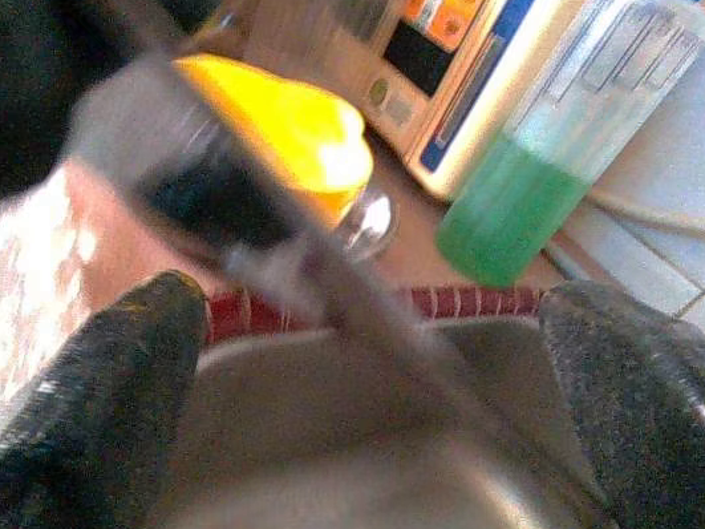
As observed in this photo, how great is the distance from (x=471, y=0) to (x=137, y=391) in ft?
1.091

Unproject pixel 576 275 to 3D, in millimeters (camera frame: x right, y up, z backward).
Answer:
(162, -8, -393)

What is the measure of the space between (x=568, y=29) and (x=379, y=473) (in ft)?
0.967

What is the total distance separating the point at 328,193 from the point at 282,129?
0.083m

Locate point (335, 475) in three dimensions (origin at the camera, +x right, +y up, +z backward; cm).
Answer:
(-1.1, -13.5, -34.2)

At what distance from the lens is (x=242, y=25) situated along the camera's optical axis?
1.278 feet

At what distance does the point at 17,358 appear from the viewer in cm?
13.9

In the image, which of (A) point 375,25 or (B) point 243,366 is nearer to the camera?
(B) point 243,366

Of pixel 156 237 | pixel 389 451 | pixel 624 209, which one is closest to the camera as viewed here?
pixel 156 237

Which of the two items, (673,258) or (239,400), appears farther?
(673,258)

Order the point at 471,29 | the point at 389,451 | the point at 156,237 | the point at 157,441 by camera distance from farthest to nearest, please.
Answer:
the point at 389,451
the point at 471,29
the point at 156,237
the point at 157,441

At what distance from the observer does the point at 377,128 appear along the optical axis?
0.398 m

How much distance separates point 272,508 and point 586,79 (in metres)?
0.288

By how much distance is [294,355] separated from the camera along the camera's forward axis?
0.812 feet

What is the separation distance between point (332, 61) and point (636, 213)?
26.0cm

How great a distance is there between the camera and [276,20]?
38.1cm

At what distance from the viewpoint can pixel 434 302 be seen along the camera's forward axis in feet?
0.998

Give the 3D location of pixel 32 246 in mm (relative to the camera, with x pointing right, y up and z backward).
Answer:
(-108, 6, -174)

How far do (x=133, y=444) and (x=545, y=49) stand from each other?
30.3cm

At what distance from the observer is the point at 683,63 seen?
0.863 feet

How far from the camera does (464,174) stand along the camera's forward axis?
1.116ft

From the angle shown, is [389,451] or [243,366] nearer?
[243,366]

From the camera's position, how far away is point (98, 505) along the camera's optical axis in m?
0.061
